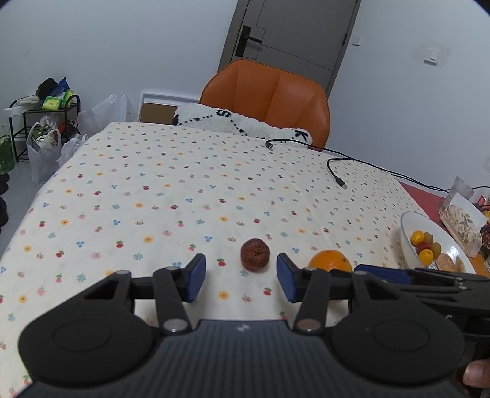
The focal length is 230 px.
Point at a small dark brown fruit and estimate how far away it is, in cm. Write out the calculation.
Pixel: (254, 252)
Opposite edges: (255, 238), (255, 270)
Size in the image = 270 − 238 = 32 px
True size ≈ 2.7 cm
Depth = focal length × true size / size in the image = 230 × 2.7 / 32 = 19.4 cm
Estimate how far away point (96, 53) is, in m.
1.072
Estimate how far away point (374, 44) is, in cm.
105.6
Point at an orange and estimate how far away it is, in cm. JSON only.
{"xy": [327, 260], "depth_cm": 17.9}
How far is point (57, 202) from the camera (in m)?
0.180
